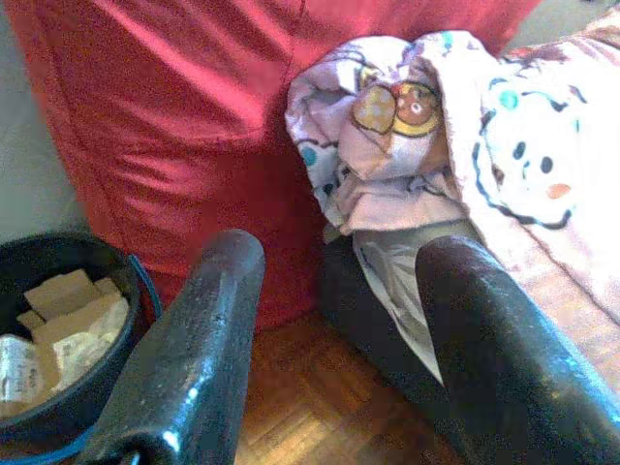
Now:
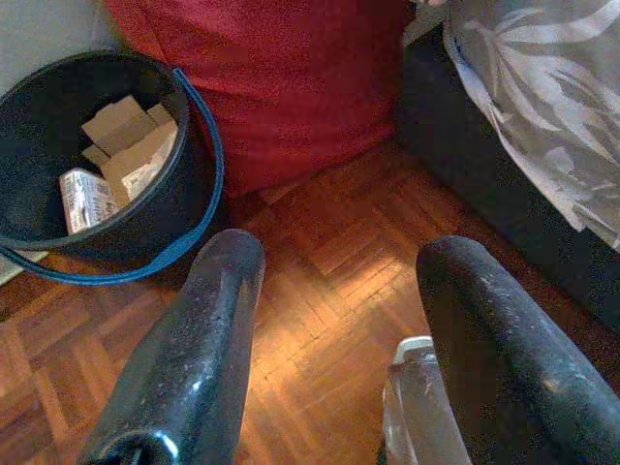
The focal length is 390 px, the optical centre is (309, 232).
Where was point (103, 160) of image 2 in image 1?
[37, 324]
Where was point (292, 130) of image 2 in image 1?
hidden
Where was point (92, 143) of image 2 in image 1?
[30, 309]
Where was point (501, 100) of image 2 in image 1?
[396, 300]
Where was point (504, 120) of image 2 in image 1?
[399, 315]
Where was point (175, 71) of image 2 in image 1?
[130, 256]
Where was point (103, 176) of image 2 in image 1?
[32, 341]
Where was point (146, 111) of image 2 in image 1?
[94, 283]
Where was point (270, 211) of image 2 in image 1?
hidden
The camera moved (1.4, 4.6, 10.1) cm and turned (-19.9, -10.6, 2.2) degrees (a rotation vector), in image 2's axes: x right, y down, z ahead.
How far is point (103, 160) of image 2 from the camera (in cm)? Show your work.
In image 1: (37, 324)
Lens distortion: small
Corrected for the turn = (37, 324) rotated by (19.9, 10.6, -2.2) degrees = (139, 192)
Disparity in x = 139 - 103 = 36 px
Pixels from centre = 139 - 309 = -170 px
Depth = (focal length × move right - pixels from centre × move ahead) / disparity = (390 × 1.4 - (-170) × 10.1) / 36 = (546 - (-1717)) / 36 = 2263 / 36 = 62.9 cm
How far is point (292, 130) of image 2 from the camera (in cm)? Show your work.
In image 1: hidden, so can't triangulate
Depth ≈ 62.5 cm
